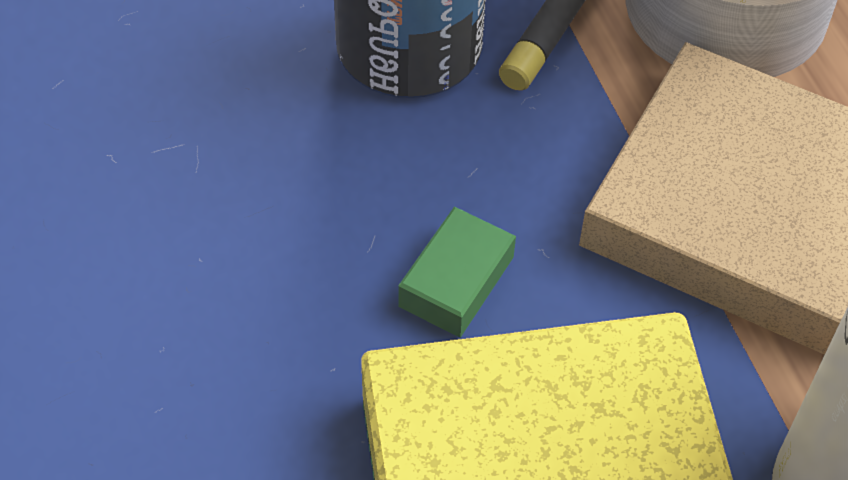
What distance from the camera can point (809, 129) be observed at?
0.506 metres

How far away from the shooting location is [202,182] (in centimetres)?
51.6

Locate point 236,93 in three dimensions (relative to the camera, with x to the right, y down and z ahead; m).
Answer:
(-0.067, -0.052, 0.538)

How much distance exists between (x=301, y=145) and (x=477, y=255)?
8.2cm

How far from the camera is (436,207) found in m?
0.512

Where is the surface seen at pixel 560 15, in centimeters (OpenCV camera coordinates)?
(4.9, -8.1, 54.6)

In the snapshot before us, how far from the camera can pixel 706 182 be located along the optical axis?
1.616ft

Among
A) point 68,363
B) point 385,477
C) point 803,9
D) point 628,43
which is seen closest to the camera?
point 385,477

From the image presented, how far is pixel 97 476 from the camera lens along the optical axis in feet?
1.491

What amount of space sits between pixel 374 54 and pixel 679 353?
0.501 ft

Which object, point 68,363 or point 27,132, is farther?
point 27,132

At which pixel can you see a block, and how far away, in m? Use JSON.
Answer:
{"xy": [456, 271], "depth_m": 0.480}

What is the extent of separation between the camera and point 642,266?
0.494 m

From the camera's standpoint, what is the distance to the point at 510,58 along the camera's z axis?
0.535 meters

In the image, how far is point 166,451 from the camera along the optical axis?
0.459 metres

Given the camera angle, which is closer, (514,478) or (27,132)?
(514,478)

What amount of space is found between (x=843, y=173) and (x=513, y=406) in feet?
0.477

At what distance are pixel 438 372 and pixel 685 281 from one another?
9.7 cm
